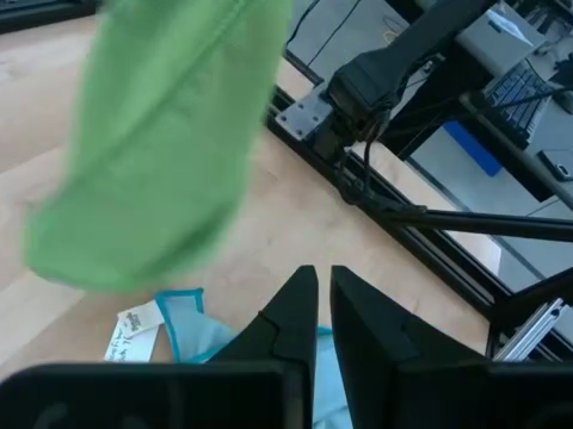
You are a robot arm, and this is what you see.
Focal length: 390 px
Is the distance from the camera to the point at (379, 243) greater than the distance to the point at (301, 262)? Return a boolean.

true

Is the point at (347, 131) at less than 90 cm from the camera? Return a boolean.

true

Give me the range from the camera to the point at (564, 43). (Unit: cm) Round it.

approx. 330 cm

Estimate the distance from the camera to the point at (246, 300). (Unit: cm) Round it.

approx. 41 cm

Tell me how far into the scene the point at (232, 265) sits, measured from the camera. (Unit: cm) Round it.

approx. 42 cm

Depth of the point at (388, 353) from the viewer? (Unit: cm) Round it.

approx. 6 cm

